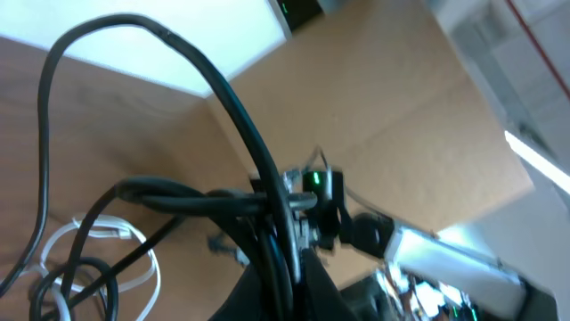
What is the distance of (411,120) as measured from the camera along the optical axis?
930 millimetres

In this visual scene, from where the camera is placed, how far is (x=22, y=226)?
30.9 centimetres

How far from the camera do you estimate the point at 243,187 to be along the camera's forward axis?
3.040 feet

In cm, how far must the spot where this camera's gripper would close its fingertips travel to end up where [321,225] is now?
35.3

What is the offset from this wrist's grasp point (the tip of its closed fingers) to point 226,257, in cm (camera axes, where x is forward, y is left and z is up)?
(53.6, 13.1, -17.7)

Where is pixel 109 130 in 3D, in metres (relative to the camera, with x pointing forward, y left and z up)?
(0.511, 0.317, 0.053)

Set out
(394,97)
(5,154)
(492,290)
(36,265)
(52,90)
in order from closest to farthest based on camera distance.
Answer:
(36,265)
(5,154)
(492,290)
(52,90)
(394,97)

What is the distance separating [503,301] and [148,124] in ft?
2.28

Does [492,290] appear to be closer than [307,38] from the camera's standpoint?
Yes

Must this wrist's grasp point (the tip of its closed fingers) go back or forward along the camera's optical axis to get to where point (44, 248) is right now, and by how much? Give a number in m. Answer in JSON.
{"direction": "forward", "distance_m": 0.221}

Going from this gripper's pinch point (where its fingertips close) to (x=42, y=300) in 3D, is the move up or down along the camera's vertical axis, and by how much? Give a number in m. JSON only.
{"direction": "down", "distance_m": 0.106}

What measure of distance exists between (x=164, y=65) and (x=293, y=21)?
0.46 metres

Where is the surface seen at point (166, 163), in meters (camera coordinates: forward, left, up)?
(0.618, 0.257, -0.006)

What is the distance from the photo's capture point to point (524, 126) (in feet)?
7.93

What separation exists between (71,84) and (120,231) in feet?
0.89

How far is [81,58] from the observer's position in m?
0.55

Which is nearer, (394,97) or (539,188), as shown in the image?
(394,97)

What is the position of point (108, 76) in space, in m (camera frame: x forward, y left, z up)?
(0.597, 0.373, 0.176)

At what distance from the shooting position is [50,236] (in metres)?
0.33

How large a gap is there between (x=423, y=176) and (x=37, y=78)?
0.98 m

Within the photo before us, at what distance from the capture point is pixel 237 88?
1018 millimetres

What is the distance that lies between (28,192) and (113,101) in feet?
0.92

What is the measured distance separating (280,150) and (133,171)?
56.5 centimetres

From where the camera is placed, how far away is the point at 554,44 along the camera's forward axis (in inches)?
88.47

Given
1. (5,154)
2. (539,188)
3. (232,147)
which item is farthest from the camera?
(539,188)

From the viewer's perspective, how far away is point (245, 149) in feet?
3.42

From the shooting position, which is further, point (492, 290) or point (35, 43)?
point (35, 43)
